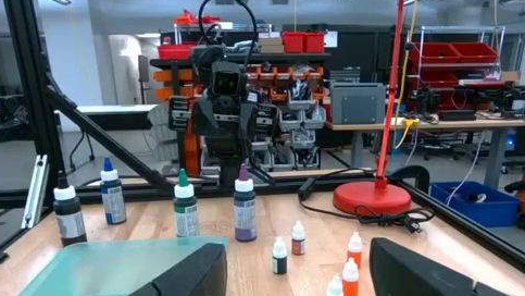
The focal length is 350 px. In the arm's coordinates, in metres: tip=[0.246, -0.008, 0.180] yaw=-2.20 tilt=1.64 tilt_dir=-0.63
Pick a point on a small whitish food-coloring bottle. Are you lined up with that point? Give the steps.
Small whitish food-coloring bottle: at (299, 231)
Going straight down, the gripper lands: below the image
Error right in the image ≈ 0.031 m
Error up in the image ≈ 0.368 m
Image right, in the arm's axes = (cos(yaw), sin(yaw)) = (cos(-2.20), sin(-2.20)) = (-0.589, -0.808)
Image up, in the arm's axes = (-sin(yaw), cos(yaw)) = (0.808, -0.589)
Move = error right * image right + error up * image up = 0.031 * (-0.589, -0.808) + 0.368 * (0.808, -0.589) = (0.279, -0.242) m
Target = tip + move = (0.246, -0.008) + (0.279, -0.242) = (0.525, -0.250) m
Length of the move = sqrt(0.279^2 + (-0.242)^2) = 0.369 m
Lined up (within 0.02 m)? 0.369 >= 0.02, so no
